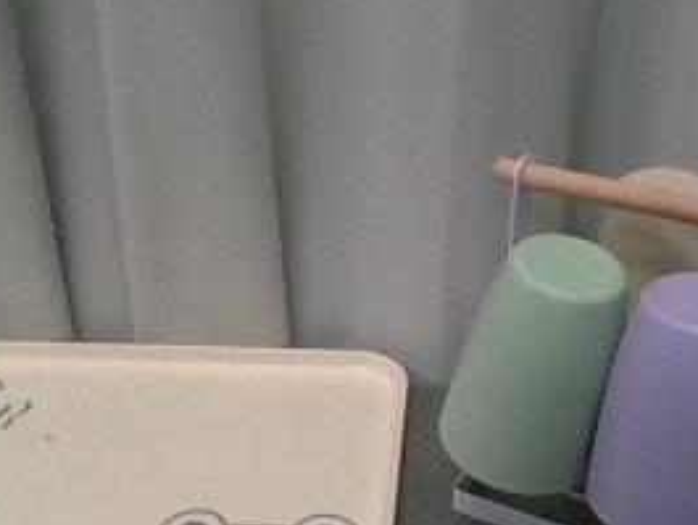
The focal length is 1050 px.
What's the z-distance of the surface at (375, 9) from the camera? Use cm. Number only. 60.1
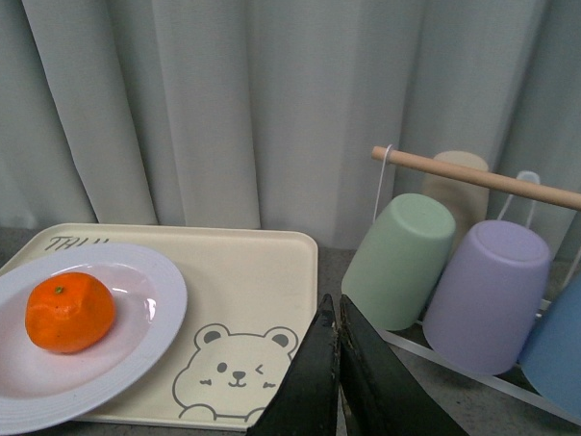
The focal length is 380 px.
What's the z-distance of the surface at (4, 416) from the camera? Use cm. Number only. 29.6
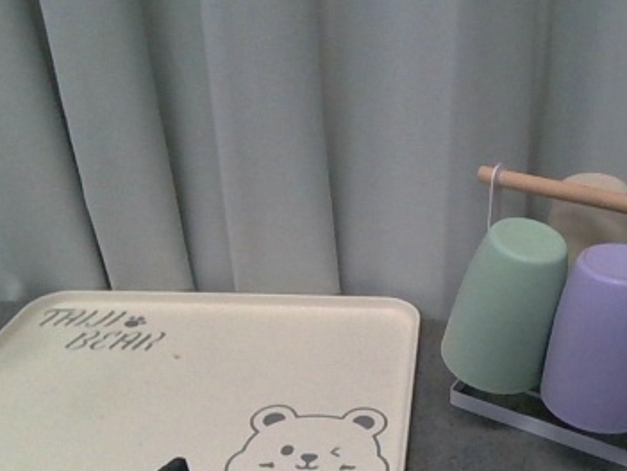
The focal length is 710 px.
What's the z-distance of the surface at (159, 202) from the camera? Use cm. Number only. 68.9
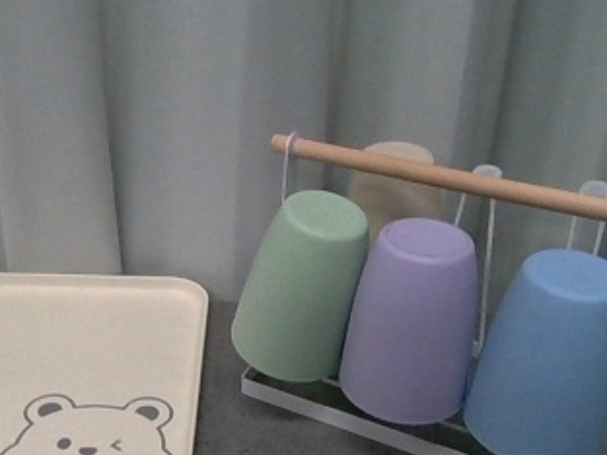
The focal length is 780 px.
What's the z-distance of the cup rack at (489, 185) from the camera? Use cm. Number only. 51.3
